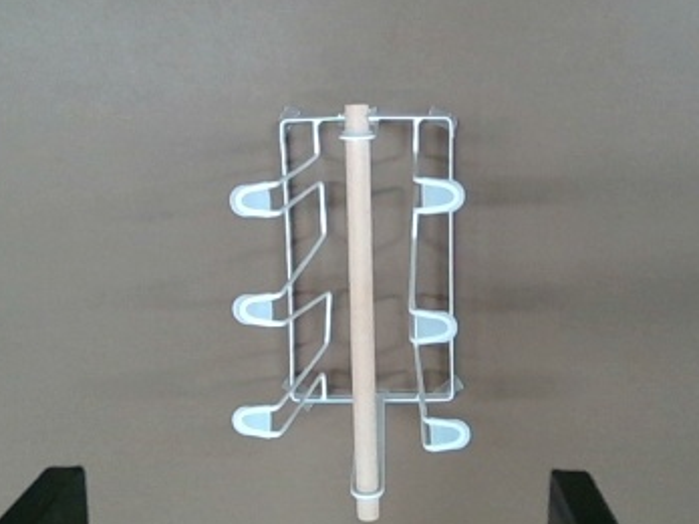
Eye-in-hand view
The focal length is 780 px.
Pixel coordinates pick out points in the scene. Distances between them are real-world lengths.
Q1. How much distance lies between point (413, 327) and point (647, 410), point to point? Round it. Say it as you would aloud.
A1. Twenty-eight centimetres

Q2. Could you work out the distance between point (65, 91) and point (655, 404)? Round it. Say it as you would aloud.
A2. Fifty-four centimetres

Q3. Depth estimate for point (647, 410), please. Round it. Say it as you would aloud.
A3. Sixty-four centimetres

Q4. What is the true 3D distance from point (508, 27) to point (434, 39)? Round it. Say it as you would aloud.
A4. Six centimetres

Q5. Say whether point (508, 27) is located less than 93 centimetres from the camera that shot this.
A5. Yes

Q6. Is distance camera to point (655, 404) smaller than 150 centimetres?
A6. Yes

